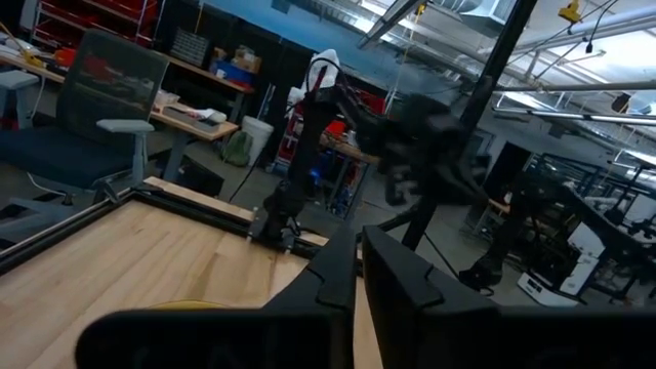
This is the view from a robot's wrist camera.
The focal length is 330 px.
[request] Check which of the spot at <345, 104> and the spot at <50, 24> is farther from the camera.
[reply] The spot at <50, 24>
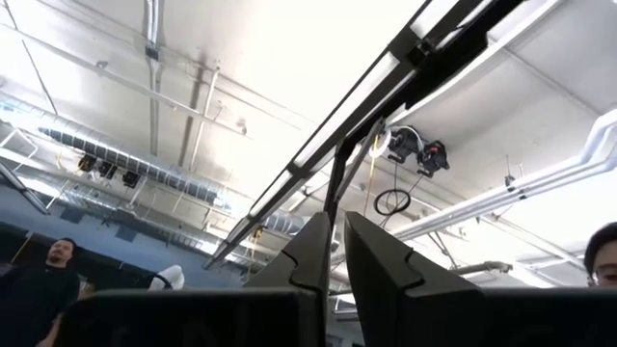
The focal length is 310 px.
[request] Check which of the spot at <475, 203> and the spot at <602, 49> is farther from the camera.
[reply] The spot at <475, 203>
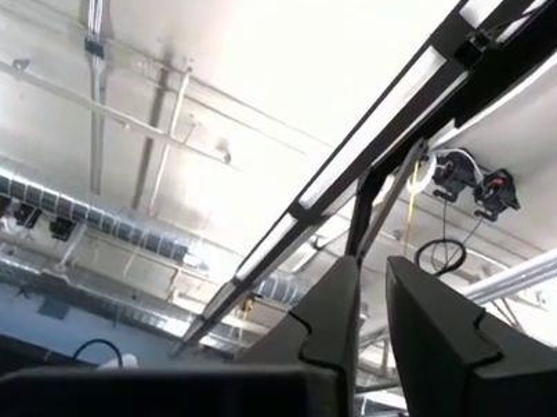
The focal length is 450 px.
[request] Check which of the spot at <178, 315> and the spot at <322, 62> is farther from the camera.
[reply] The spot at <178, 315>
